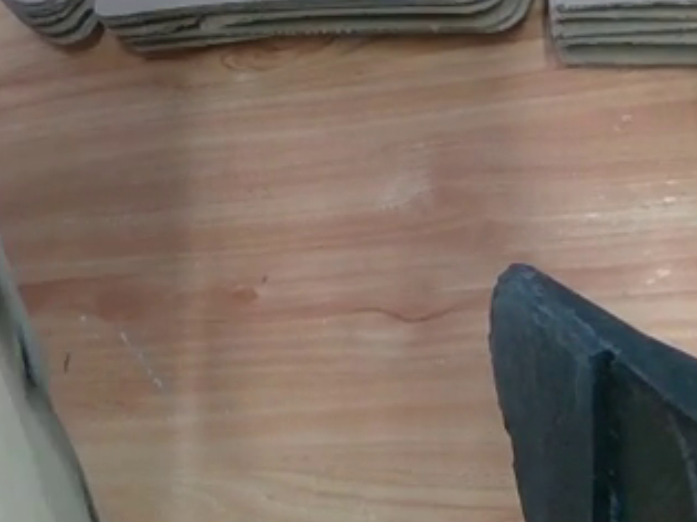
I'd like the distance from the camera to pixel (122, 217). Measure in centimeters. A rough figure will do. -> Close to 36 cm.
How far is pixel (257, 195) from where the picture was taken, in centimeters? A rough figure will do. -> Approximately 35 cm.
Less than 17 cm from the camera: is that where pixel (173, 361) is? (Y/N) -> N
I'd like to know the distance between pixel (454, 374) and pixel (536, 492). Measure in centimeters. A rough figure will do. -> 18 cm
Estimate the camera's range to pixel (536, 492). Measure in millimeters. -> Close to 128 mm.
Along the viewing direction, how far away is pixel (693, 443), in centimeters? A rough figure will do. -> 8 cm, roughly.
